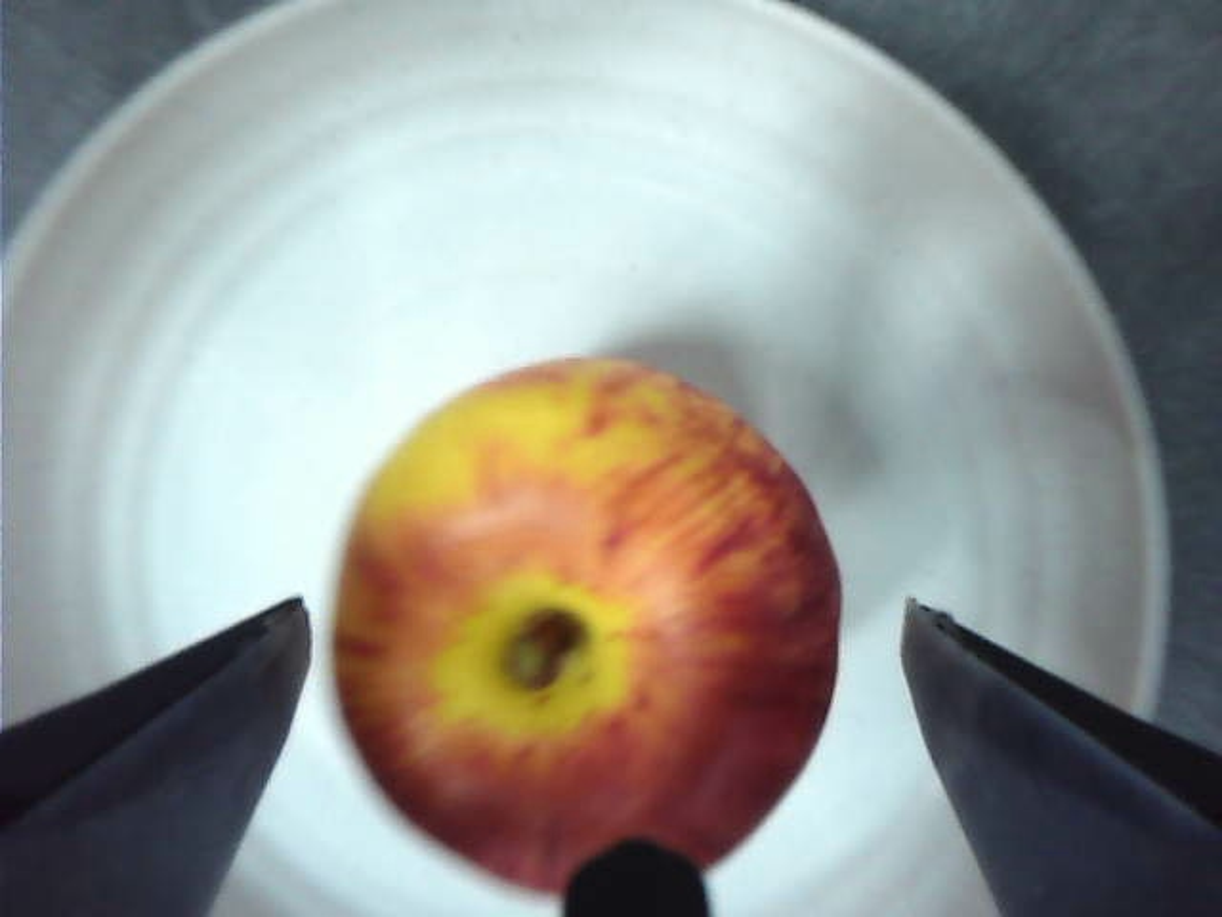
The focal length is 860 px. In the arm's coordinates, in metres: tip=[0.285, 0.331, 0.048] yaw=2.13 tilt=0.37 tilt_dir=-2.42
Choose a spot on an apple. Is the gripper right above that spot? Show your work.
Apple: at (587, 616)
Going straight down, the gripper lands at: (625, 621)
Error right in the image ≈ -0.003 m
Error up in the image ≈ 0.007 m
Image right, in the arm's axes = (cos(yaw), sin(yaw)) = (cos(2.13), sin(2.13)) = (-0.531, 0.848)
Image up, in the arm's axes = (-sin(yaw), cos(yaw)) = (-0.848, -0.531)
Move = error right * image right + error up * image up = -0.003 * (-0.531, 0.848) + 0.007 * (-0.848, -0.531) = (-0.004, -0.006) m
Goal = tip + move = (0.285, 0.331) + (-0.004, -0.006) = (0.281, 0.325) m
Length of the move = sqrt((-0.004)^2 + (-0.006)^2) = 0.007 m
Lined up (within 0.02 m)? 0.007 < 0.02, so yes
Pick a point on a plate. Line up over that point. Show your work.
Plate: at (371, 205)
Going straight down, the gripper lands at: (625, 621)
Error right in the image ≈ -0.050 m
Error up in the image ≈ 0.071 m
Image right, in the arm's axes = (cos(yaw), sin(yaw)) = (cos(2.13), sin(2.13)) = (-0.531, 0.848)
Image up, in the arm's axes = (-sin(yaw), cos(yaw)) = (-0.848, -0.531)
Move = error right * image right + error up * image up = -0.050 * (-0.531, 0.848) + 0.071 * (-0.848, -0.531) = (-0.034, -0.080) m
Goal = tip + move = (0.285, 0.331) + (-0.034, -0.080) = (0.251, 0.251) m
Length of the move = sqrt((-0.034)^2 + (-0.080)^2) = 0.087 m
Lined up to begin with (within 0.02 m)? 0.087 >= 0.02, so no
